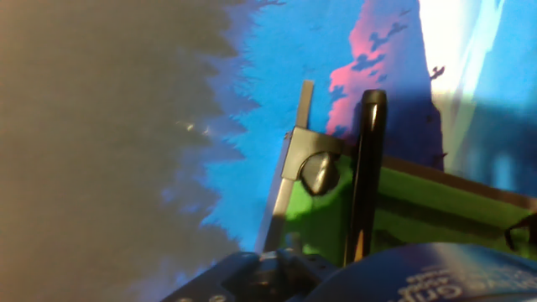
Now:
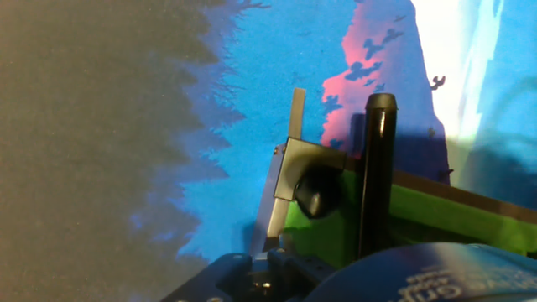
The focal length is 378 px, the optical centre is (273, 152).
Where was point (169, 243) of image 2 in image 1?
[195, 213]
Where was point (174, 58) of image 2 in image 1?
[198, 52]
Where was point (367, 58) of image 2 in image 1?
[371, 50]
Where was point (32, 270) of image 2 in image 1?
[82, 233]
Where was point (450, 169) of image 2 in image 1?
[444, 153]
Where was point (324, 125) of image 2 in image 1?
[330, 112]
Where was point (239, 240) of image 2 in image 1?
[253, 213]
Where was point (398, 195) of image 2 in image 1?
[389, 177]
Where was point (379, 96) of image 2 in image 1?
[372, 92]
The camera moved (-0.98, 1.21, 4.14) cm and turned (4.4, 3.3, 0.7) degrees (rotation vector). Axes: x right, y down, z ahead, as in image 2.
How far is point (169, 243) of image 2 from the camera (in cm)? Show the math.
In image 1: (195, 213)
Lens distortion: small
With the camera's turn undone = (195, 213) rotated by (-4.4, -3.3, -0.7) degrees = (172, 245)
Shift in x = 172 - 169 = 3 px, too small to triangulate
Depth ~ 29.3 cm
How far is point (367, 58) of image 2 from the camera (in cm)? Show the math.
In image 1: (371, 50)
Lens distortion: small
With the camera's turn undone = (371, 50) rotated by (-4.4, -3.3, -0.7) degrees = (346, 81)
Shift in y = 81 - 58 = 23 px
Pixels from centre = 81 - 152 = -71 px
Depth = (focal length * move down - pixels from centre * move ahead) / shift = (378 * 1.21 - (-71) * 4.14) / 23 = (457.38 - (-293.94)) / 23 = 751.32 / 23 = 32.7 cm
